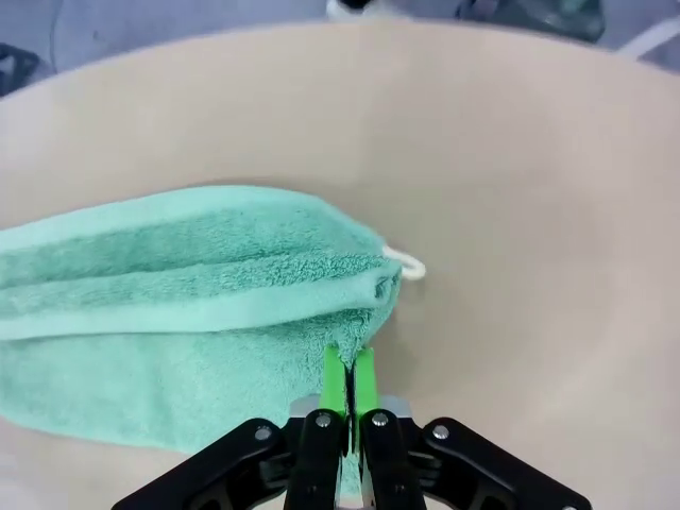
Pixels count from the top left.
[INFO] the point at (492, 293) camera distance: 9 inches
[INFO] the towel near (190, 287) camera distance: 8 inches
[INFO] the point at (477, 311) camera distance: 9 inches
